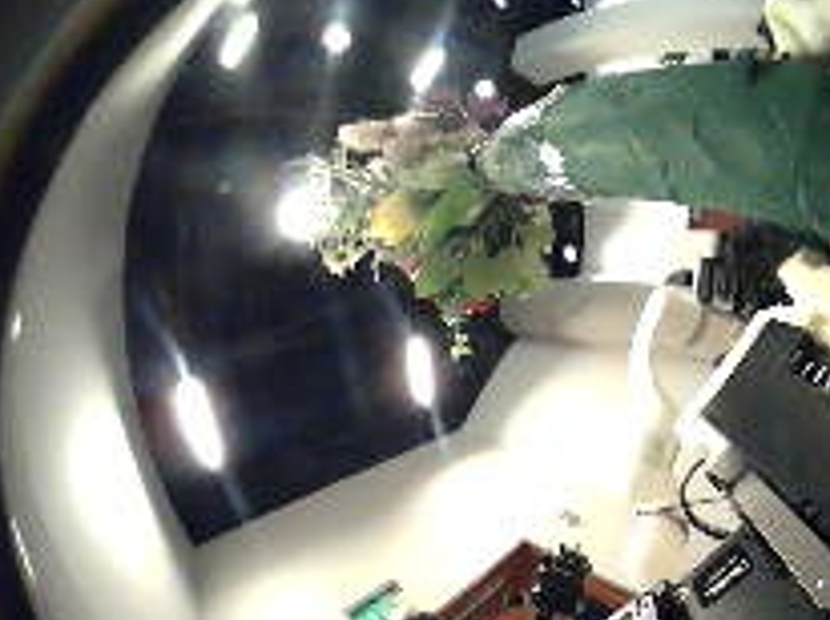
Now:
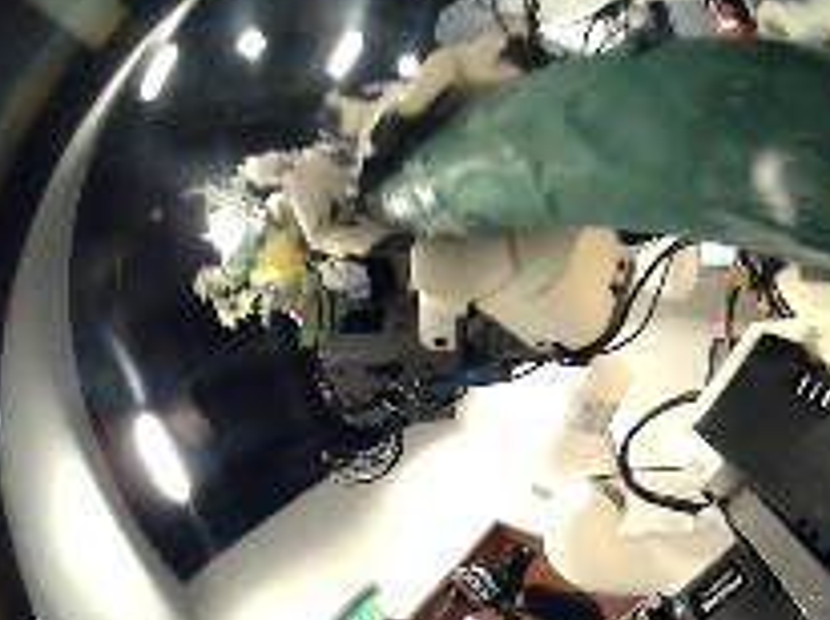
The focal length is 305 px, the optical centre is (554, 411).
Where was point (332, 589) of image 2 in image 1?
[350, 581]
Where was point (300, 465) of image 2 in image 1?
[337, 454]
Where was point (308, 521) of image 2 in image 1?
[337, 509]
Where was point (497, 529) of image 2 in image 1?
[523, 546]
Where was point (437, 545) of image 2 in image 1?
[464, 552]
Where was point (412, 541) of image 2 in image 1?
[441, 545]
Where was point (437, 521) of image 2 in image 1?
[467, 529]
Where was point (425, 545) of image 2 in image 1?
[452, 550]
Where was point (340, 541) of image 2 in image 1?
[367, 533]
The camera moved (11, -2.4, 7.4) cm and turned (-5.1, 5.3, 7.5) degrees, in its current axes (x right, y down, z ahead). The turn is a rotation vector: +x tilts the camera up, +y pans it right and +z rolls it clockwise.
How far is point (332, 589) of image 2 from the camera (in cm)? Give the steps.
Same point in image 1: (350, 581)
Lens distortion: too large to triangulate
Depth ≈ 140.7 cm
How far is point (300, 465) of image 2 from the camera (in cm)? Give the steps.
Same point in image 1: (337, 454)
Lens distortion: too large to triangulate
Depth ≈ 223.6 cm
